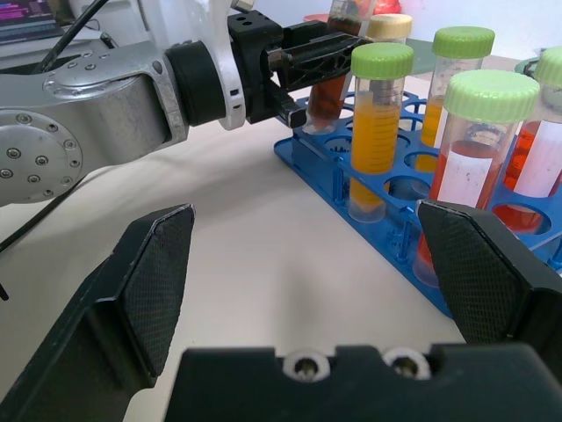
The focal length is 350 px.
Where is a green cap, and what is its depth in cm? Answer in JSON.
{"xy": [379, 61], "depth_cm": 17.9}
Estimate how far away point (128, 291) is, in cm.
6.2
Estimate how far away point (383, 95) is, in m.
0.19
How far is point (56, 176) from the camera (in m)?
0.19
